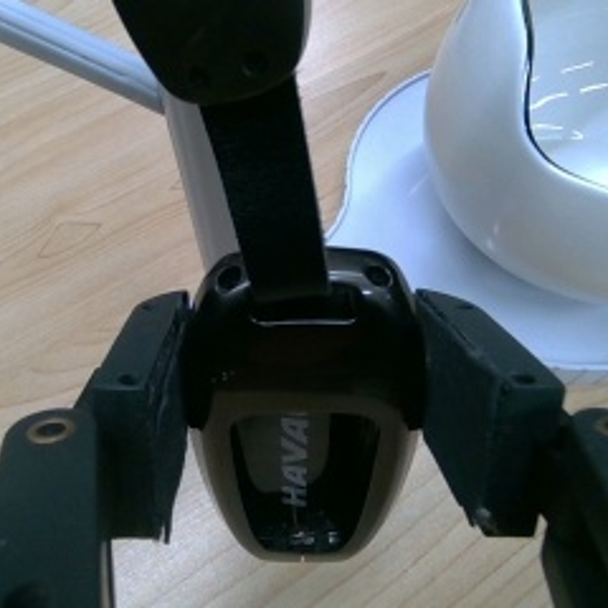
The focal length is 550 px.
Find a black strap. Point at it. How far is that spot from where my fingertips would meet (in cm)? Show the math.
Where the fingertips would meet: pixel (292, 340), depth ≈ 11.4 cm
Black strap: pixel (254, 127), depth ≈ 7.1 cm
Ahead = object depth − fingertip depth = 7.1 − 11.4 = -4.3 cm
Right of the fingertips ≈ -0.8 cm
Down from the fingertips ≈ -3.0 cm
Straight-line distance = √(ahead² + right² + down²) = √((-4.3)² + (-0.8)² + (-3.0)²) = 5.3 cm
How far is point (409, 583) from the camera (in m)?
0.18
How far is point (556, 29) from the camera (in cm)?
21.2
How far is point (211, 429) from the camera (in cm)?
9.2
